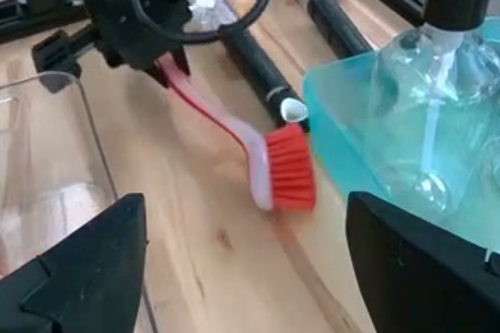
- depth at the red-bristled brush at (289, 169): 0.353 m.
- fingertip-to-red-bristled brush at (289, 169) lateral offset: 0.045 m right.
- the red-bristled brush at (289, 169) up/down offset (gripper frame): 0.092 m down.
